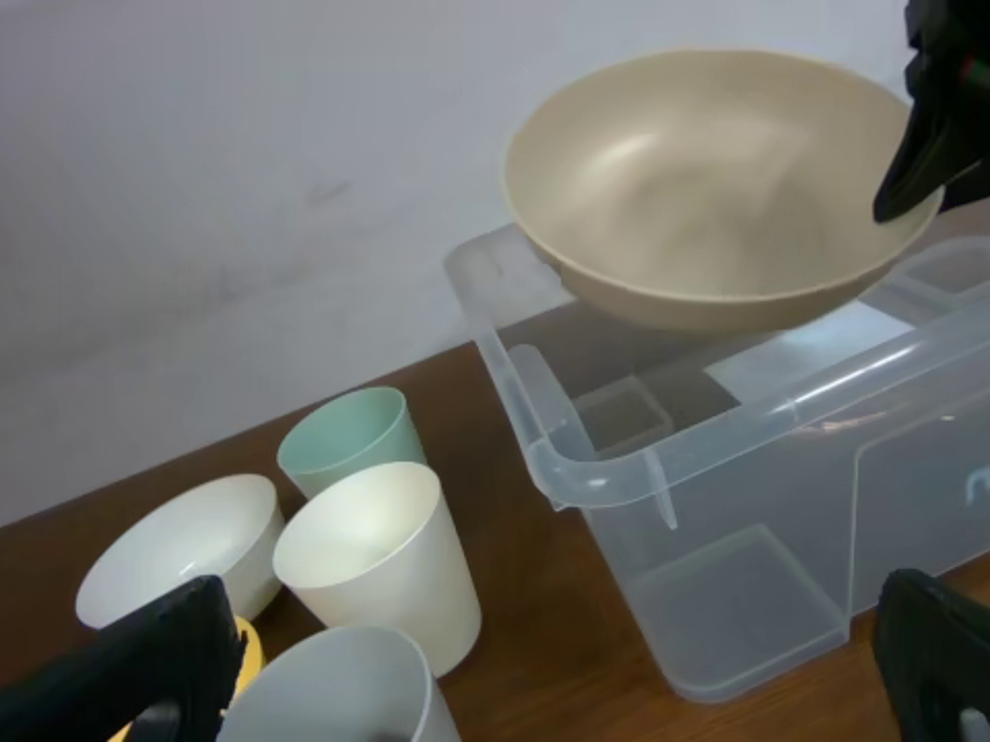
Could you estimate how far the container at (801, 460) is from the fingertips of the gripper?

13.5 cm away.

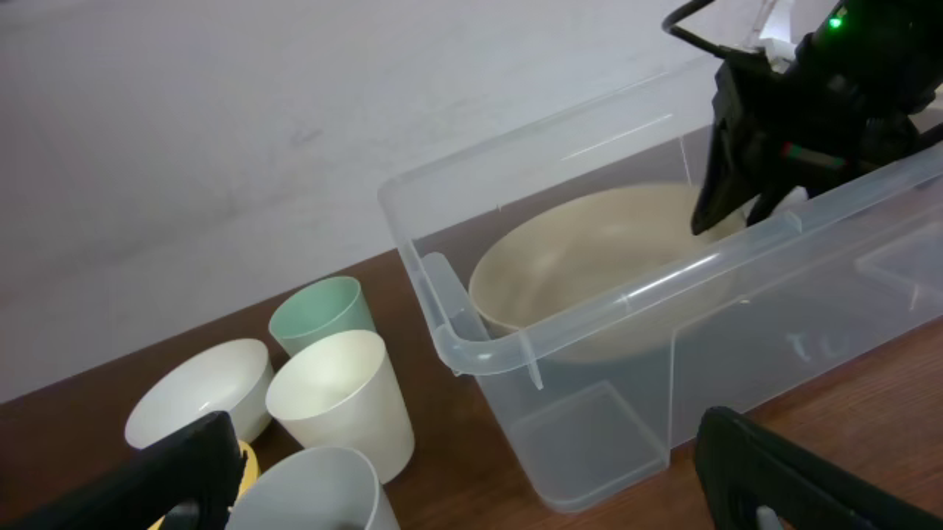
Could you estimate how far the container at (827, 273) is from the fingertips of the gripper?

22.8 cm away.

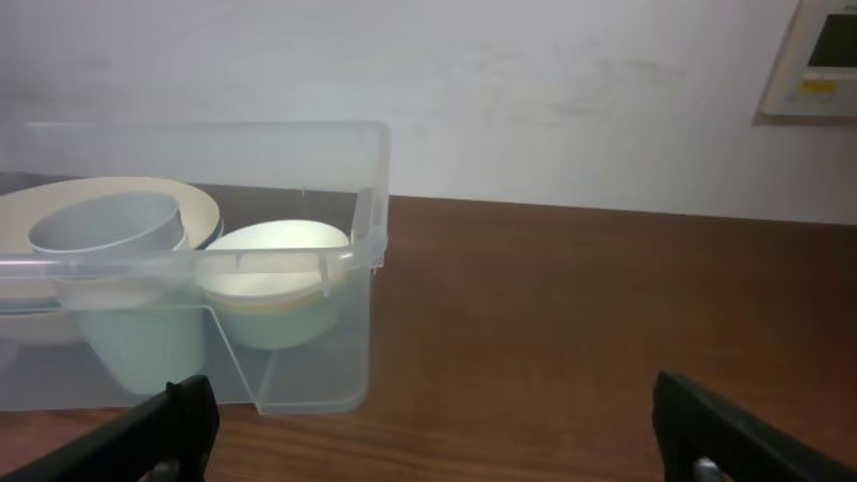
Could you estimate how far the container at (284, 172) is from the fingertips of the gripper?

41.8 cm away.

